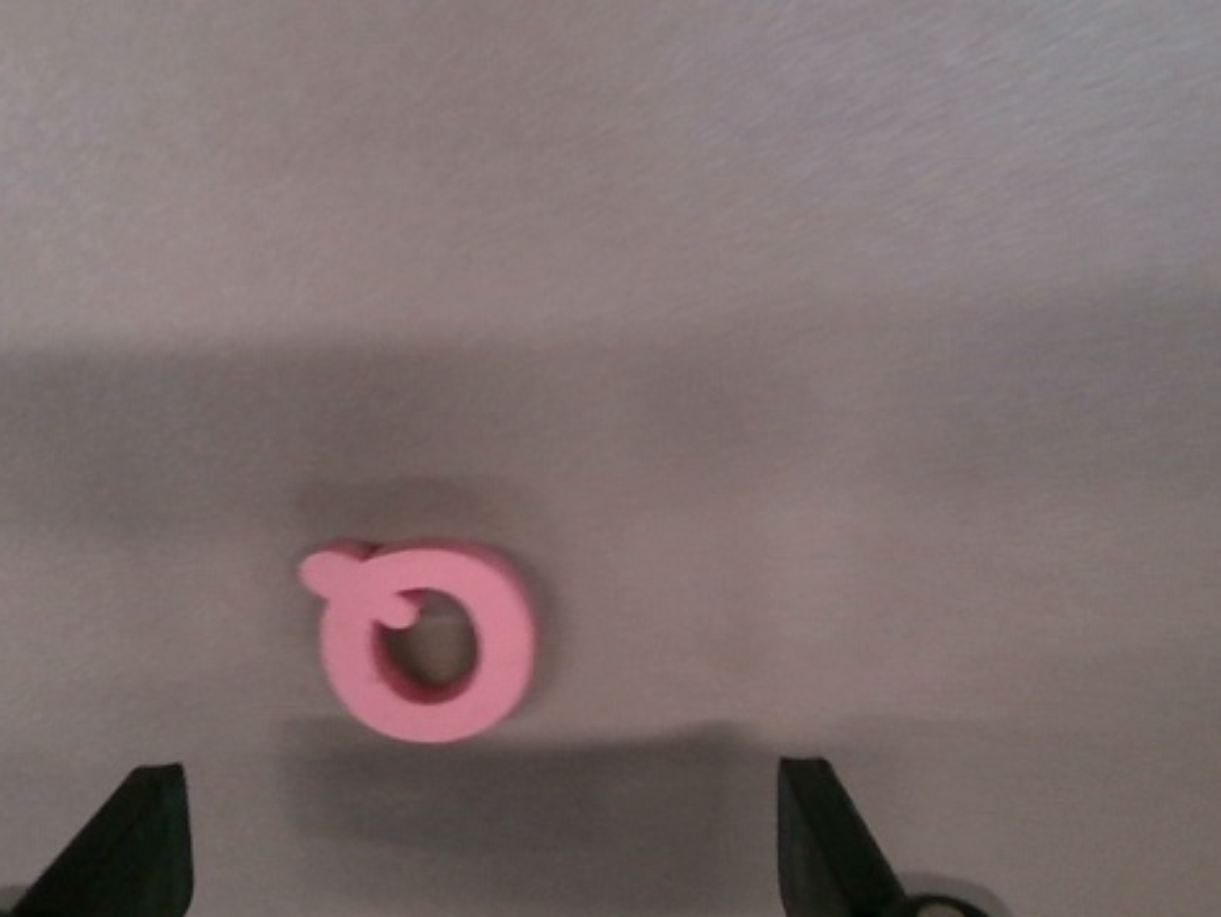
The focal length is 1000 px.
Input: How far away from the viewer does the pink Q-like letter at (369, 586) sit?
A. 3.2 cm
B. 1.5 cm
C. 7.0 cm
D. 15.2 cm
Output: D
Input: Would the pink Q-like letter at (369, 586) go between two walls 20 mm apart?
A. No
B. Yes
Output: A
